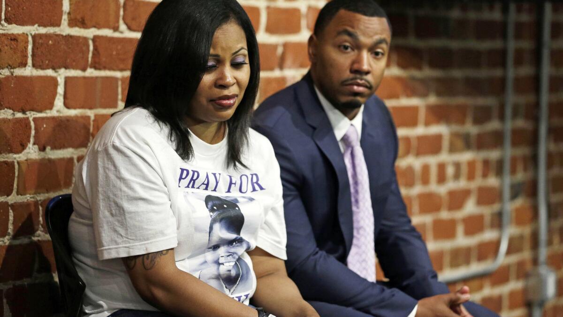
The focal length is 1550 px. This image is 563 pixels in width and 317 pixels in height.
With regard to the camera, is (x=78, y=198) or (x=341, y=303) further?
(x=341, y=303)

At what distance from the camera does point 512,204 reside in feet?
23.1

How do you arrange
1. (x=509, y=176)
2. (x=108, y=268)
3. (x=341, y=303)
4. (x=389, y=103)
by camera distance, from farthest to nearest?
(x=509, y=176)
(x=389, y=103)
(x=341, y=303)
(x=108, y=268)

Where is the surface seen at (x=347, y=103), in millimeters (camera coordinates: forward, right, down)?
(4418, 189, -158)

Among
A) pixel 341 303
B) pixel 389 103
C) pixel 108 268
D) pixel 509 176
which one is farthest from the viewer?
pixel 509 176

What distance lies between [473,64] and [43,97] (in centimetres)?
304

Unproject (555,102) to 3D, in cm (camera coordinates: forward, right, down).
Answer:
(732, 129, -27)

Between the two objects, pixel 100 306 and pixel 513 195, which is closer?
pixel 100 306

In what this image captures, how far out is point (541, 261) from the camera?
23.8 feet

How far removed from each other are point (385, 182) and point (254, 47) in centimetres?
113

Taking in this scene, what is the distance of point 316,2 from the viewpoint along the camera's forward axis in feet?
17.7

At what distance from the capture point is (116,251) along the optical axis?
315cm

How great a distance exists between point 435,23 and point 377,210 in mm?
1750

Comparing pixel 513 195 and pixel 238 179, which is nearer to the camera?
pixel 238 179

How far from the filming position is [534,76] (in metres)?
7.12

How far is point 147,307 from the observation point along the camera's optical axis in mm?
3320

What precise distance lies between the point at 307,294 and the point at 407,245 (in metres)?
0.69

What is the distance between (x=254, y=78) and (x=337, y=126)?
2.50 feet

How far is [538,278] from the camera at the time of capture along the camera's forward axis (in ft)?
23.6

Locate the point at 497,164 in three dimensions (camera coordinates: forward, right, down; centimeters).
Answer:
(687, 96, 3)

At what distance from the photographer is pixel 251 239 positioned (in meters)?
3.68

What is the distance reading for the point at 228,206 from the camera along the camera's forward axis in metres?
3.48

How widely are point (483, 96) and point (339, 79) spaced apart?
2.39m
